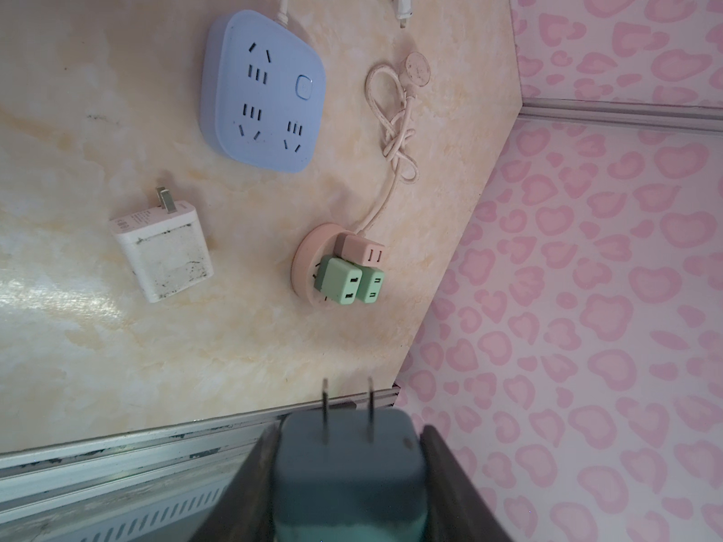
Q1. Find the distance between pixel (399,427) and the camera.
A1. 0.086 metres.

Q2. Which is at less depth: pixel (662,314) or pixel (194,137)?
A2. Pixel (194,137).

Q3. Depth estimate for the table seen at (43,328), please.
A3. 0.202 metres.

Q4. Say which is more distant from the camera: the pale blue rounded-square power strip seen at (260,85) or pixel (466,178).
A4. Pixel (466,178).

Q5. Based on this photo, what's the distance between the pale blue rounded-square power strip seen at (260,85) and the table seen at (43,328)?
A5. 0.225 metres.

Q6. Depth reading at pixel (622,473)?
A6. 0.555 metres.

